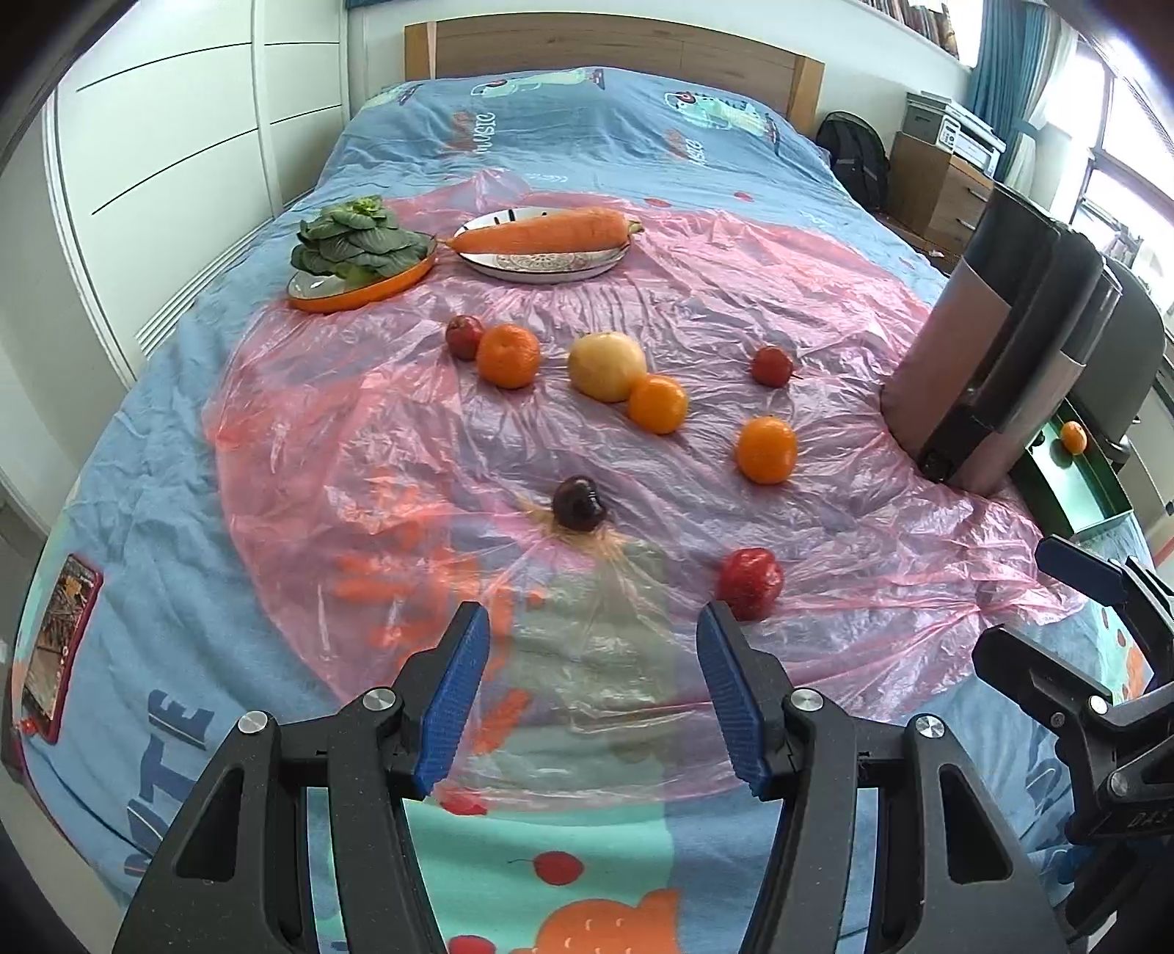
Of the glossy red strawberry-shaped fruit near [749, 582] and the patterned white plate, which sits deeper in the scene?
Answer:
The patterned white plate
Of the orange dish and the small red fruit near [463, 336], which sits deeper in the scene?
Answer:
The orange dish
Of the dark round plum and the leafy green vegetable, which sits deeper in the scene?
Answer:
The leafy green vegetable
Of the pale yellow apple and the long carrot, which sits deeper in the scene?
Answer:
The long carrot
